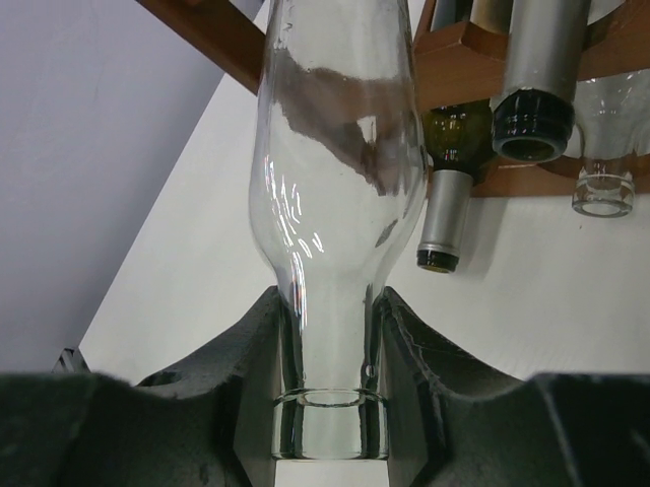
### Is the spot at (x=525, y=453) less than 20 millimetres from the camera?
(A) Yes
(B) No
B

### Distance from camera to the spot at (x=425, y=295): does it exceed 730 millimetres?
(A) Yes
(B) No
B

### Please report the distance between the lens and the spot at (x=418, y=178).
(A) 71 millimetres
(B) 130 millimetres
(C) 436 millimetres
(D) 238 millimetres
B

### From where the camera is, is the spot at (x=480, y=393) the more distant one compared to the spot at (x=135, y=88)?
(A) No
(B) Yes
A

